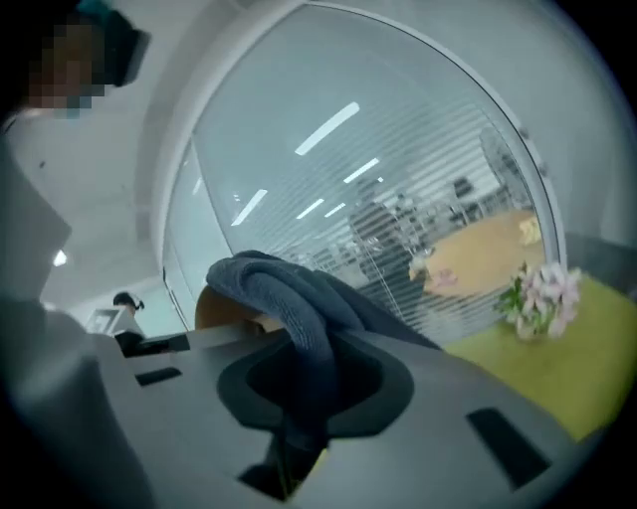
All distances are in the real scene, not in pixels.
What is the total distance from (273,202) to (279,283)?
0.47 meters

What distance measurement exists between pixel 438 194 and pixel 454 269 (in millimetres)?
190

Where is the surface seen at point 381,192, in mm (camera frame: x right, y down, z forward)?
(156, -149, 342)

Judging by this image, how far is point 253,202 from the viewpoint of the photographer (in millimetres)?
540

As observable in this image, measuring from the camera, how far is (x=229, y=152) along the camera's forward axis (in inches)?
21.68

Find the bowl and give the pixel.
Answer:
[225,310]

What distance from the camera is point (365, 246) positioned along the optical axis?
39.6 centimetres

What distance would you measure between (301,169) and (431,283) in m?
0.49

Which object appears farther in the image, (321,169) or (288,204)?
(288,204)

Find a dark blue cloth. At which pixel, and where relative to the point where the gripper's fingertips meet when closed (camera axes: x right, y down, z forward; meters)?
(289, 308), offset (-0.010, -0.020, -0.022)

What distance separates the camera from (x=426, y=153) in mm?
268

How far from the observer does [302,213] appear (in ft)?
1.50

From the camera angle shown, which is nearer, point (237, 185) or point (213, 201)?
point (237, 185)

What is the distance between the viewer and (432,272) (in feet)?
1.08

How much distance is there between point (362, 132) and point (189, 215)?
1169mm

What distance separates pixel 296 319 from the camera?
0.269ft

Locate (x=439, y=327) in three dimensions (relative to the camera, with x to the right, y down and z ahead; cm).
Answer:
(35.3, 22.1, 34.2)

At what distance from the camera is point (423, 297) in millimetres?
353

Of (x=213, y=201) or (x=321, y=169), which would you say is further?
(x=213, y=201)
